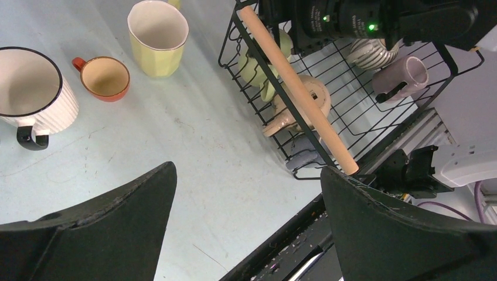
<question>Taking the point where the gripper's fingers meet when closed as the origin, give the x, y, z location of the wooden handle in cm along the camera axes, x right, y down, z forward.</question>
<answer>(5.9, -8.8, 16.4)</answer>
